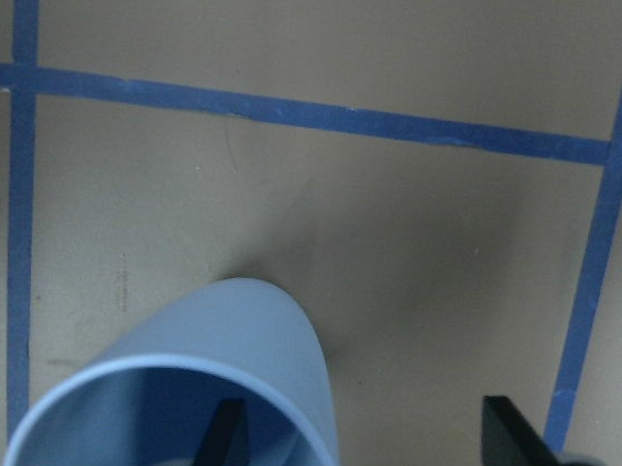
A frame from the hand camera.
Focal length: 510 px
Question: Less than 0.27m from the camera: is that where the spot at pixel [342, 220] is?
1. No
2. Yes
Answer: 2

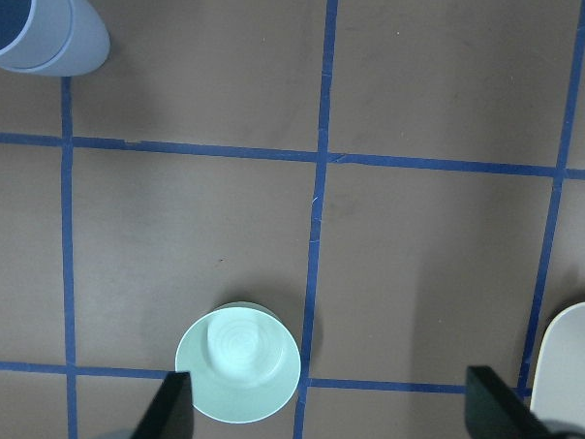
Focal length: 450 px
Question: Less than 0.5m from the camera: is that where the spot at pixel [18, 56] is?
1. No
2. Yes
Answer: 2

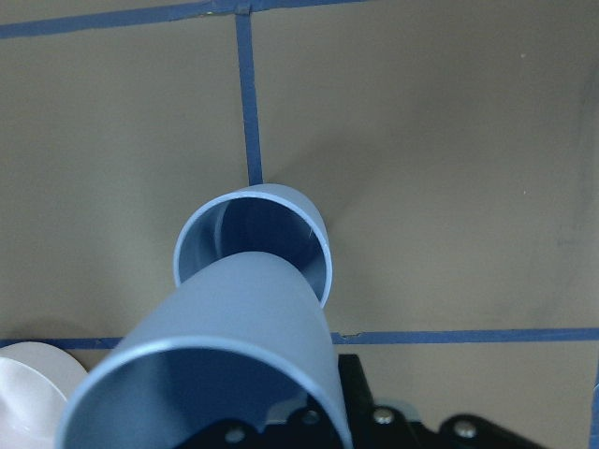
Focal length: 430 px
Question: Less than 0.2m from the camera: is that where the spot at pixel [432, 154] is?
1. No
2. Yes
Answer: 1

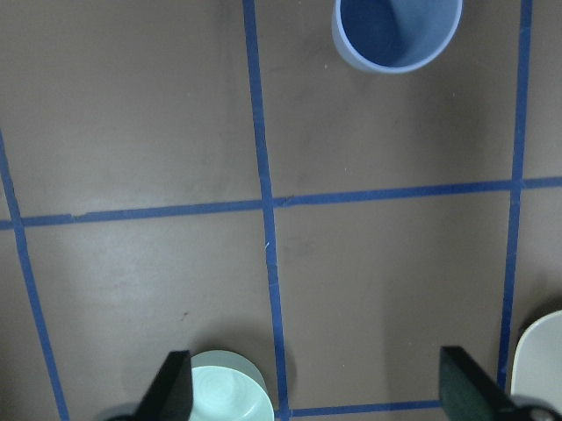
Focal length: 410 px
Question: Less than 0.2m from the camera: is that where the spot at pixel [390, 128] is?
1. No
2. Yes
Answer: 1

